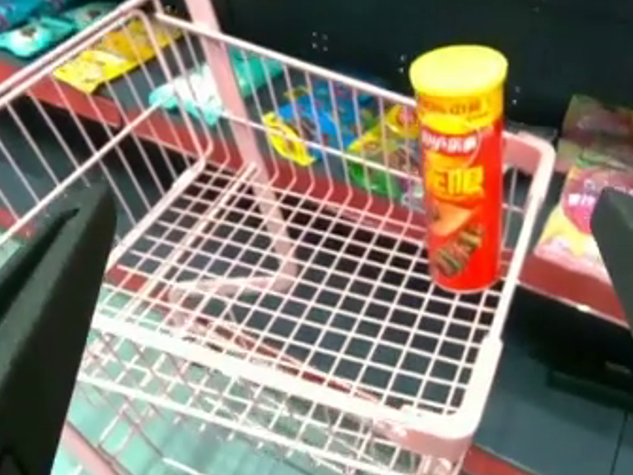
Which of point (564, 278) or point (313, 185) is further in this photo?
point (313, 185)

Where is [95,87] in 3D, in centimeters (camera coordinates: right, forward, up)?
(-37.1, 101.8, 25.0)

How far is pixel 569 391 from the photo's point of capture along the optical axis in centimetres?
103.9

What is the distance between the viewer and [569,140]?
882mm

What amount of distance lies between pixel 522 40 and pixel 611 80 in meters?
0.13

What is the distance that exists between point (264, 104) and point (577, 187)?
1.567ft

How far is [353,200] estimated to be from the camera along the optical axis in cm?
82.9

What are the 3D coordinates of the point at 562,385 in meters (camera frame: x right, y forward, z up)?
(0.417, 1.043, -0.252)

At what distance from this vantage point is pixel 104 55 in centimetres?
105.7

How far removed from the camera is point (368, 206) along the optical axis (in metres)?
0.81

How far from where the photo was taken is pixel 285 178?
0.87 metres

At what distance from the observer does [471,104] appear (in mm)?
439

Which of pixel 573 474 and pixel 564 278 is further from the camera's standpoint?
pixel 573 474

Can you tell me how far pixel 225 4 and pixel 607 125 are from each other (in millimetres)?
678

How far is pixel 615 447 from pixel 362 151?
62.4 centimetres

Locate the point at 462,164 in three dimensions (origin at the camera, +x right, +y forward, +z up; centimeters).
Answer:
(11.2, 47.2, 5.6)

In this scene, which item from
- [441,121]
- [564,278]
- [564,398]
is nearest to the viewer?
[441,121]

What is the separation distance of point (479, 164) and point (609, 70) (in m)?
0.49

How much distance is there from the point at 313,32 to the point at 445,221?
64.4 cm

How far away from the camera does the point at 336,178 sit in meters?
0.84

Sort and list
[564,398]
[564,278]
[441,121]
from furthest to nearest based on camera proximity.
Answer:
[564,398]
[564,278]
[441,121]

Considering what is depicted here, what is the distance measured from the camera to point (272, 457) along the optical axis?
3.499 ft
